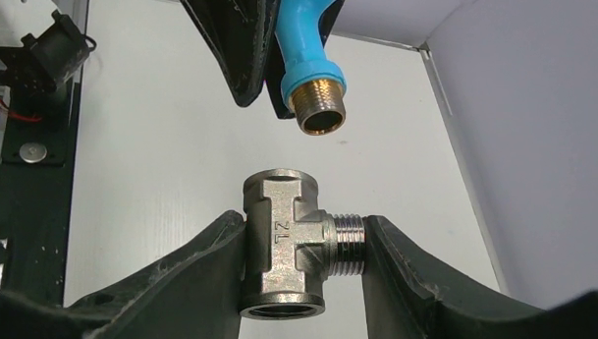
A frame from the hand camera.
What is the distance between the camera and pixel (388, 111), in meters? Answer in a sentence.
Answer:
Pixel (388, 111) is at a depth of 0.862 m.
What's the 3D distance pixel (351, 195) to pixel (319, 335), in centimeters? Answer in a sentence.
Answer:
The Euclidean distance from pixel (351, 195) to pixel (319, 335) measures 23.9 cm.
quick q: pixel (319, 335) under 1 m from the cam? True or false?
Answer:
True
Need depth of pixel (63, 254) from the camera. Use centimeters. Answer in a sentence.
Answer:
Pixel (63, 254) has a depth from the camera of 51.9 cm.
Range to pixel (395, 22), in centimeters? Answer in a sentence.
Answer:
From the lens, pixel (395, 22) is about 96.9 cm away.
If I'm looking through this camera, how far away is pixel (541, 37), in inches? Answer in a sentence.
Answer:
Seen from the camera, pixel (541, 37) lies at a depth of 29.5 in.
